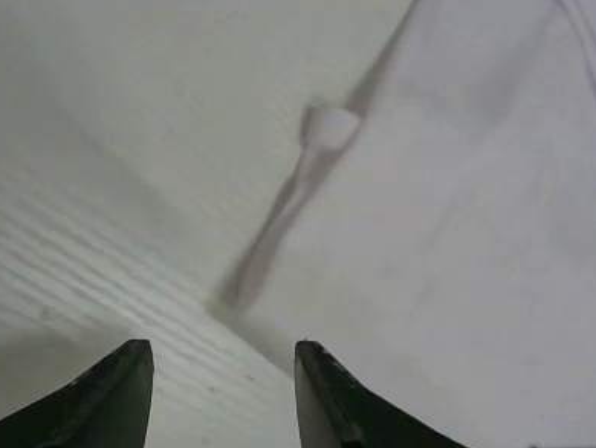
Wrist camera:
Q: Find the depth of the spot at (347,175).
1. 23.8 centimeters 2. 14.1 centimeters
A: 1
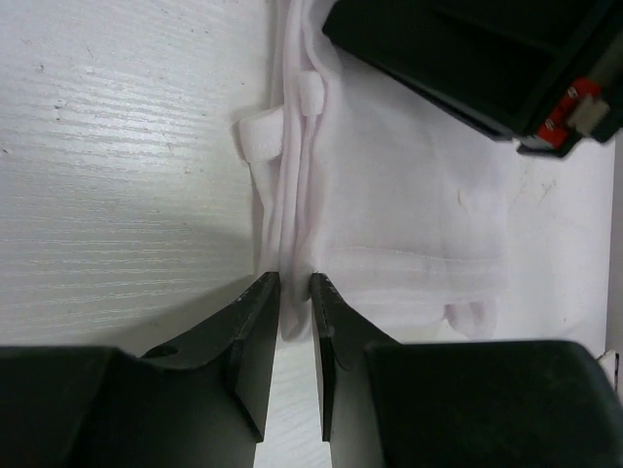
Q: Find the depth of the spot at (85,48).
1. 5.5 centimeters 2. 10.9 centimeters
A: 2
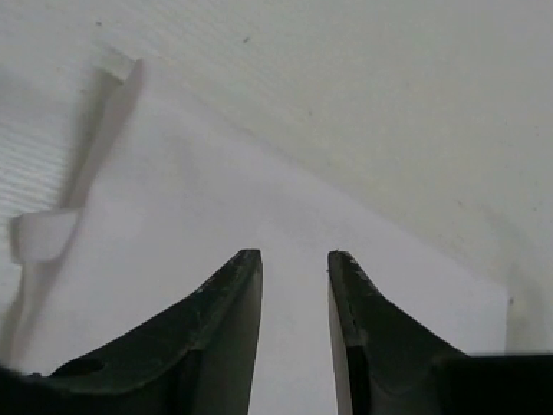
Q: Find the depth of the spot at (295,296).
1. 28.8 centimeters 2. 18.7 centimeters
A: 1
